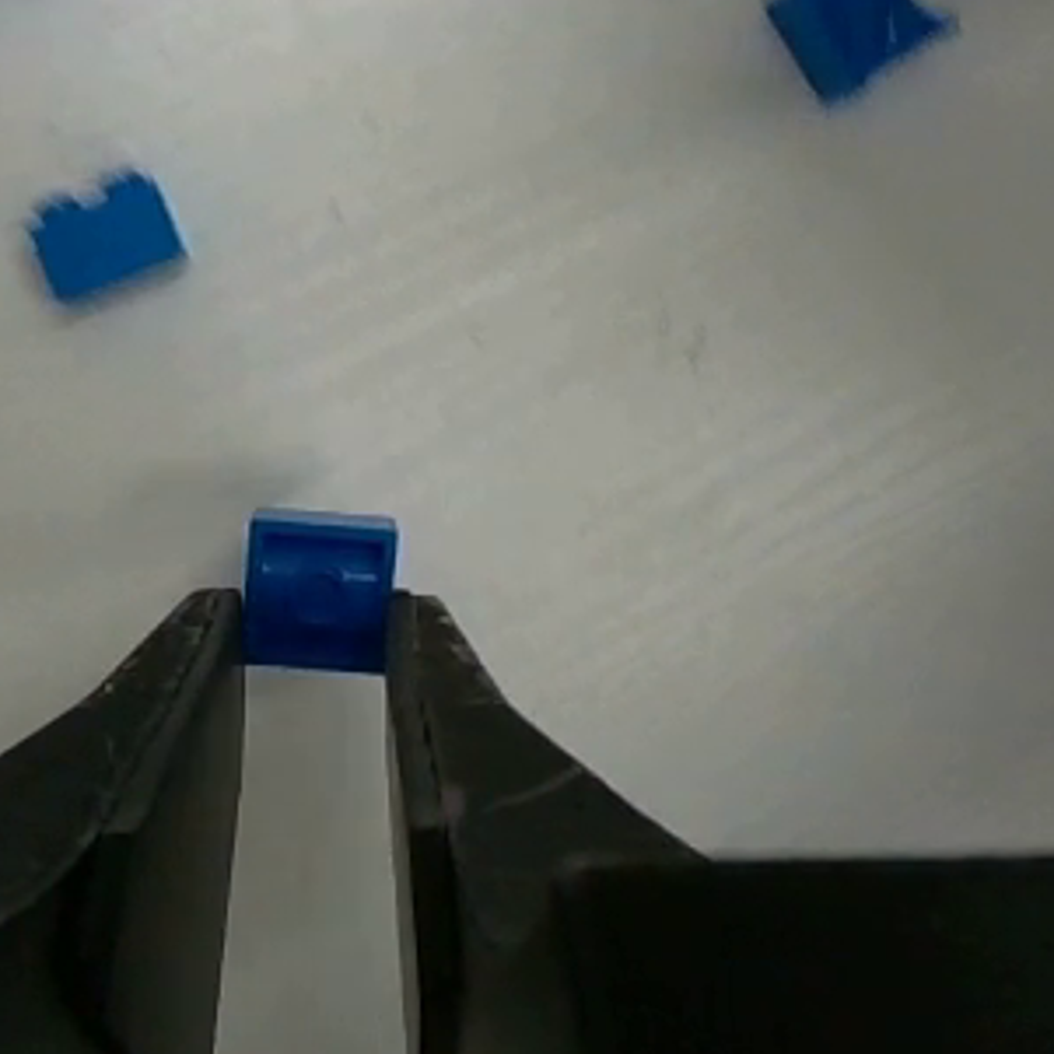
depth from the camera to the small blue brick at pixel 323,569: 0.146 m.
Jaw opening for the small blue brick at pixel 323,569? 0.015 m.
